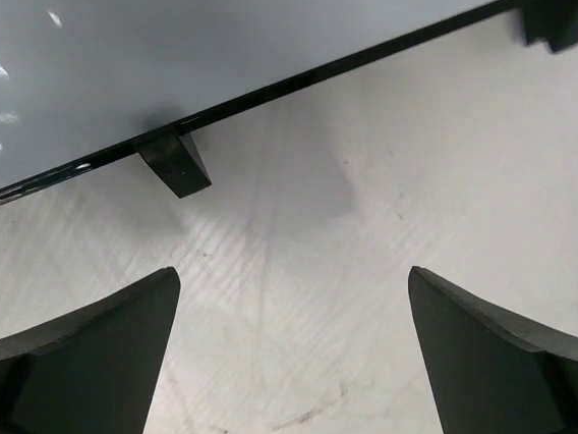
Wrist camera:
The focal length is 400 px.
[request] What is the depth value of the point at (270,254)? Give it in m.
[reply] 0.191 meters.
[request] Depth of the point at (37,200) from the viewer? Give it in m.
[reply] 0.160 meters.
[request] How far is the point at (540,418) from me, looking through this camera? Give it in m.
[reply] 0.068 meters.
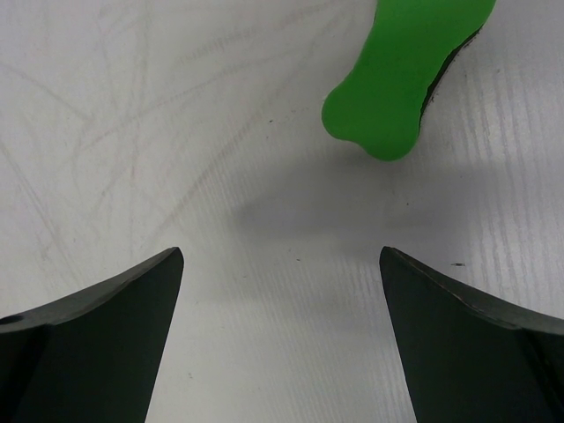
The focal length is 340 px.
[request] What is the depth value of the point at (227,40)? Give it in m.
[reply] 0.169 meters.
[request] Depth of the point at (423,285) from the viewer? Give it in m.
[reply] 0.104 meters.
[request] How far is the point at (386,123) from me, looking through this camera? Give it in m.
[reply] 0.137 meters.
